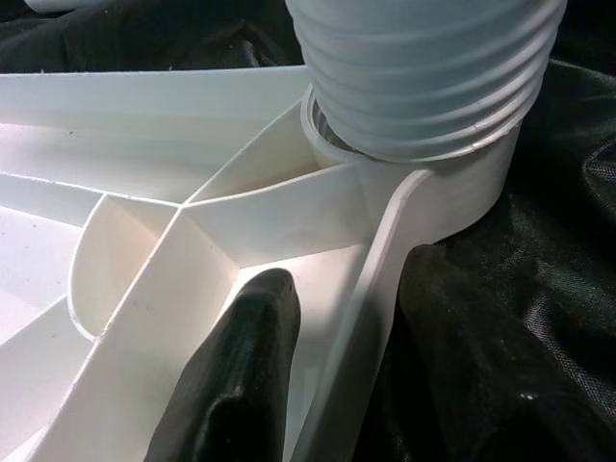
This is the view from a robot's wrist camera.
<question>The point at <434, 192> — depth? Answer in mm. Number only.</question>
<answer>103</answer>
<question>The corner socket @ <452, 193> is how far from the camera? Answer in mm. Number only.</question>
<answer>106</answer>
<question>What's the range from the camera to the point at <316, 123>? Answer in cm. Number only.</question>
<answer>12.0</answer>
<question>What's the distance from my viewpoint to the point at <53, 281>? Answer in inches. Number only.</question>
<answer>6.9</answer>
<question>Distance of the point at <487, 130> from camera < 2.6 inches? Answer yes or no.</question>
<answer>no</answer>
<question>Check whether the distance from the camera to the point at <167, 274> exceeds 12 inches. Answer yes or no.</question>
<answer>no</answer>
